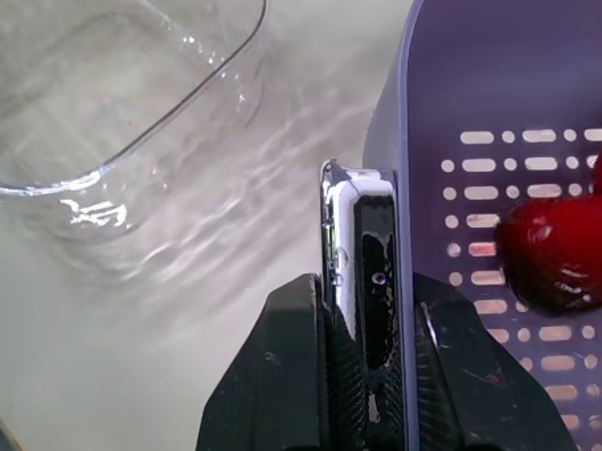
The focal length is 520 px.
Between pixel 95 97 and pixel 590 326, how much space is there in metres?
0.263

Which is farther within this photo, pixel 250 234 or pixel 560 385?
pixel 250 234

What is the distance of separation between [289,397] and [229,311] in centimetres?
19.0

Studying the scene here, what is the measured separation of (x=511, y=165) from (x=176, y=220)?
174 mm

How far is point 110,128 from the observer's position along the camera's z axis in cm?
28.2

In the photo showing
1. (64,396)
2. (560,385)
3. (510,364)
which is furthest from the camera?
(64,396)

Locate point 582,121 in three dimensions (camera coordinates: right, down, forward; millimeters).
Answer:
(74, -27, 136)

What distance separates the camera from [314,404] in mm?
61

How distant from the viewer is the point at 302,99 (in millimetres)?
290

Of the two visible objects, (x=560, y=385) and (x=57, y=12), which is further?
(x=57, y=12)

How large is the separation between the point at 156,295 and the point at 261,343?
0.622 ft

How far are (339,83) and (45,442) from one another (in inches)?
9.09

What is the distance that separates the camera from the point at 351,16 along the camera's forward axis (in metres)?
0.314

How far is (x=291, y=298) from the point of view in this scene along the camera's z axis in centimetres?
8.2

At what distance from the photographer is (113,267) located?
25.4cm

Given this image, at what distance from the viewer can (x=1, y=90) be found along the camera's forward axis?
0.944ft

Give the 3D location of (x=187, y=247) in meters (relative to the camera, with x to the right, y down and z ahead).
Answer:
(-0.057, 0.011, 0.260)

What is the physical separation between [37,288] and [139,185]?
0.070 metres

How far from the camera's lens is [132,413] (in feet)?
0.750

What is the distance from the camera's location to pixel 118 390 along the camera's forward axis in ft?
0.761

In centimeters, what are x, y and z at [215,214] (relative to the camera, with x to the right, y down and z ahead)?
(-4.4, -0.5, 26.7)

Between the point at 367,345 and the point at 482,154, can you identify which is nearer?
the point at 367,345

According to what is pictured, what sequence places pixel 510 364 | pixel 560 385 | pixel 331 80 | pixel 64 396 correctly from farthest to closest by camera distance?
pixel 331 80
pixel 64 396
pixel 560 385
pixel 510 364
